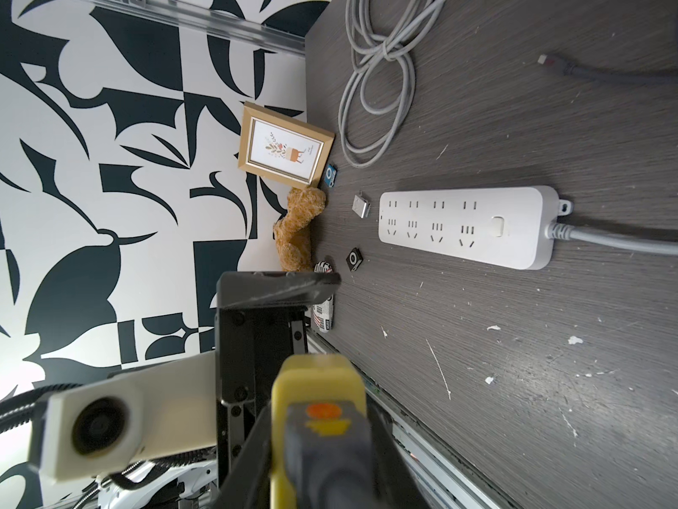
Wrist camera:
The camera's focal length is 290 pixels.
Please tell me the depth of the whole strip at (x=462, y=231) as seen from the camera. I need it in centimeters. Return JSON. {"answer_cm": 33.5}
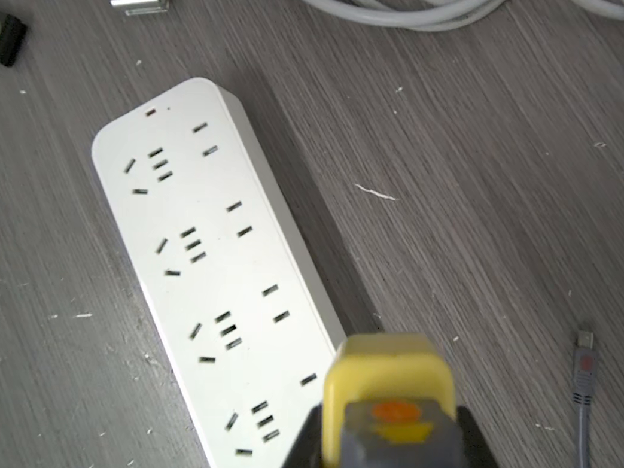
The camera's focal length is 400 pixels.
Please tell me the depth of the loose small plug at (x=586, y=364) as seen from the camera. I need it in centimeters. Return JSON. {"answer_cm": 18.1}
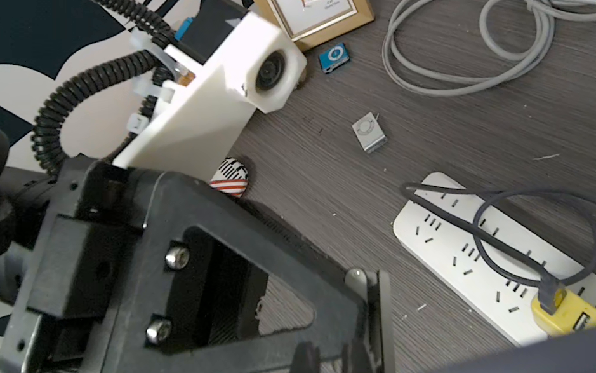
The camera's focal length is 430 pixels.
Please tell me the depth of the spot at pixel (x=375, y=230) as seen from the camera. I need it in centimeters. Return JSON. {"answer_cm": 44.7}
